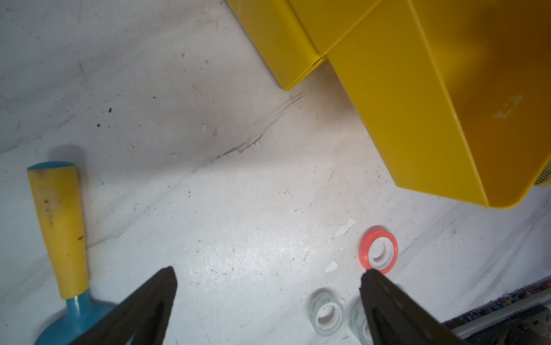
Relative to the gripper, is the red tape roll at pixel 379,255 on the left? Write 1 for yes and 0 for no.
0
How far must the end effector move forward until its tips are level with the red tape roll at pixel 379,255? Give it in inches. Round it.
5 inches
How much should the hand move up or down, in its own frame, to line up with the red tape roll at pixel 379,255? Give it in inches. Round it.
down by 5 inches
